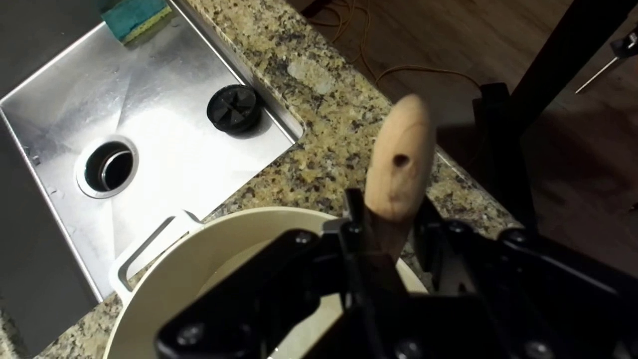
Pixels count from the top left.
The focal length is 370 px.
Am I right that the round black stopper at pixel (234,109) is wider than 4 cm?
yes
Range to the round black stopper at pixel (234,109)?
57.6 cm
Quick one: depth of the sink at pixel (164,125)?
62.5 cm
